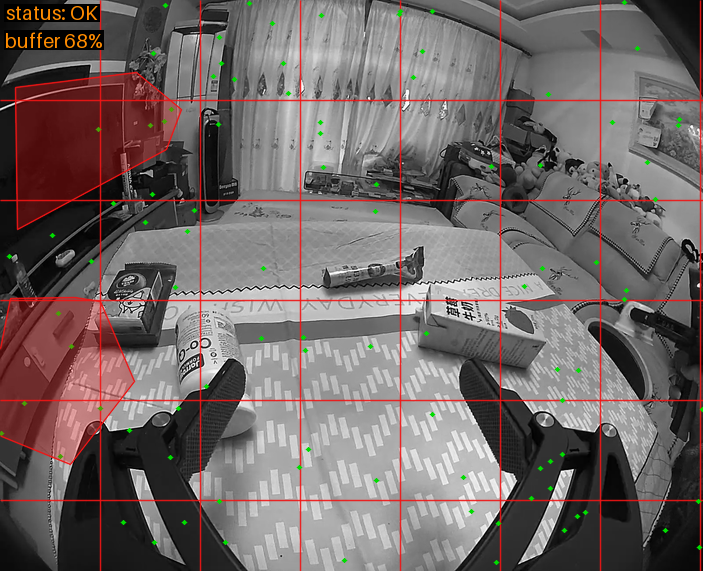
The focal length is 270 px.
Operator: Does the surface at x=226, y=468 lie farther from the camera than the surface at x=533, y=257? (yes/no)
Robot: no
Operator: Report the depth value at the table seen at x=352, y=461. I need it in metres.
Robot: about 0.14m
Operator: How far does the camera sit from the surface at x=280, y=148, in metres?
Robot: about 2.36m
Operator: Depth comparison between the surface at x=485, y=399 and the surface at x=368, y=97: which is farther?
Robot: the surface at x=368, y=97
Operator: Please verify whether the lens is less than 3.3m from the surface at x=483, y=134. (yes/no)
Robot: yes
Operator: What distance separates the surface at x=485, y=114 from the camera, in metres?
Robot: about 2.15m
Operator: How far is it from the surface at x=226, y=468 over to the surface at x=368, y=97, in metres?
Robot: about 2.86m
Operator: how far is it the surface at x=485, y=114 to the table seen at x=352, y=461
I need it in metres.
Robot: about 3.15m
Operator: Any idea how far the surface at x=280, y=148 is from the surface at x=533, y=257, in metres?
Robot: about 2.38m
